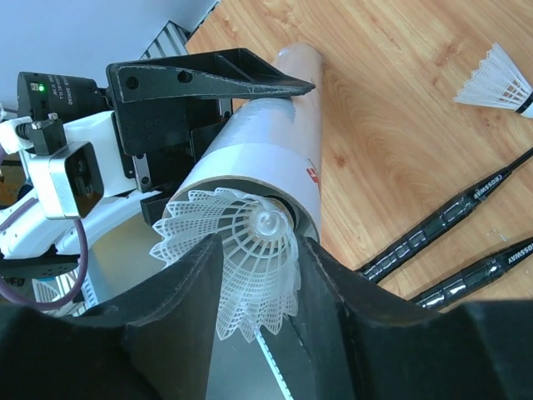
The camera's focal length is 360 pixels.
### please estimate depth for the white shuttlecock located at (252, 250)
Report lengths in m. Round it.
~0.15m

